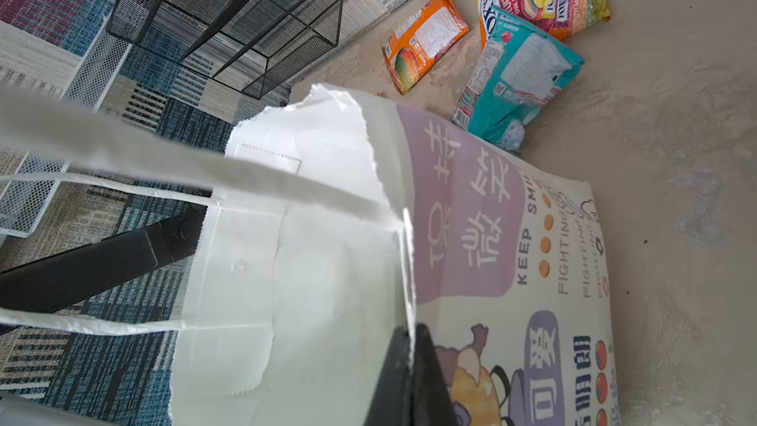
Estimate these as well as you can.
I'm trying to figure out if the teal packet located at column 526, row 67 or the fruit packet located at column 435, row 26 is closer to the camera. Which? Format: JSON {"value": "teal packet"}
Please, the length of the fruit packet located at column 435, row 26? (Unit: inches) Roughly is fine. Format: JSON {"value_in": 6}
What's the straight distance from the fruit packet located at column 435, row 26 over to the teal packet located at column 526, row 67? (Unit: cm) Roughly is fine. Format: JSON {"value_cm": 21}
